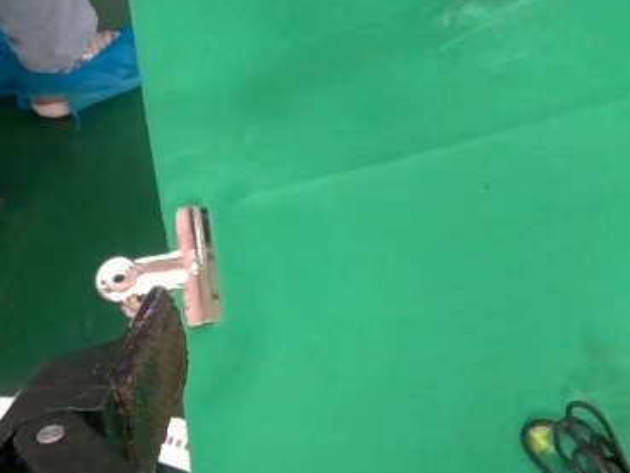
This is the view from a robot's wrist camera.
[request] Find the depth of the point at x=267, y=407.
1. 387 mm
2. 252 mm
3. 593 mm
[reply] 1
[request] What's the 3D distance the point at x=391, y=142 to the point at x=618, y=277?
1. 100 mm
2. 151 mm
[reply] 2
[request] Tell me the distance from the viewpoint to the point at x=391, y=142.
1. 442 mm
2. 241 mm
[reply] 1
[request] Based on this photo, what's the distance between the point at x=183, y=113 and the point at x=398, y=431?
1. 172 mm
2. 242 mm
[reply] 2
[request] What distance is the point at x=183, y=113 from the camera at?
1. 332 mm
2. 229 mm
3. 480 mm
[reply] 3
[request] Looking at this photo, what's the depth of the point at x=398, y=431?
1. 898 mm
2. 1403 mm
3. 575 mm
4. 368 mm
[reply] 4
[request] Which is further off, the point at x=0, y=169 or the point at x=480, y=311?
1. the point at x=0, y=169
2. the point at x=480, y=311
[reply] 1
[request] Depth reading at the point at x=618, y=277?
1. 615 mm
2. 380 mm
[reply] 2
